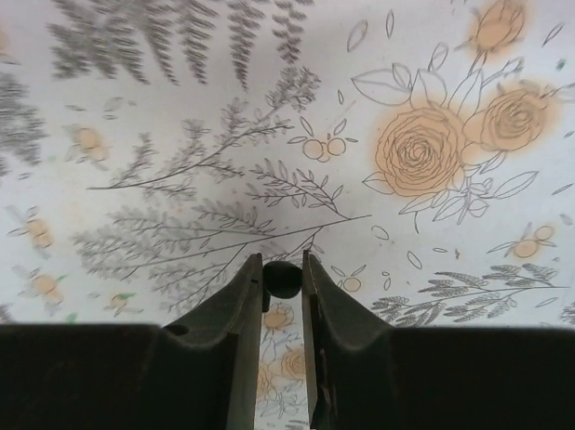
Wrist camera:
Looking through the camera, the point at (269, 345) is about 217 mm away.
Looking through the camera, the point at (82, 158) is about 174 mm away.
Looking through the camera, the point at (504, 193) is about 172 mm away.
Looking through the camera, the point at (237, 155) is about 170 mm away.
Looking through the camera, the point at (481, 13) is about 142 mm away.
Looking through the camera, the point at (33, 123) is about 168 mm away.
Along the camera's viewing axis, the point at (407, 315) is 204 mm out.
